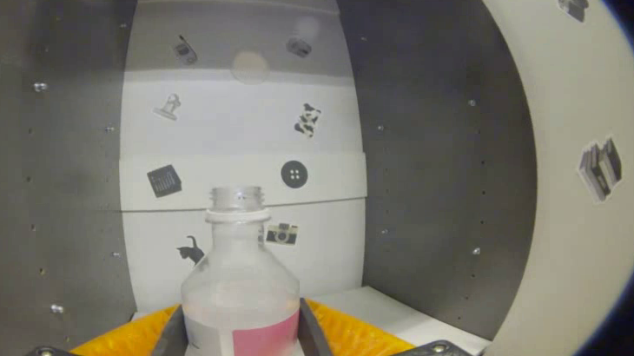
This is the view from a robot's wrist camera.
- From the camera's viewpoint, is the surface at column 373, row 44 closer in than the surface at column 453, row 98? (yes/no)
- no
- Is the surface at column 175, row 230 nearer the camera than the surface at column 324, row 103, or is it the reverse?
- the surface at column 175, row 230
- Along the viewing direction, how far away is the surface at column 186, row 162?
- 14.2 in
- does the surface at column 424, row 237 exceed 6 in in distance from the camera
(yes/no)
- yes
- Using depth, how far is the surface at column 366, row 12 from the surface at column 453, row 98?
- 9.7 in
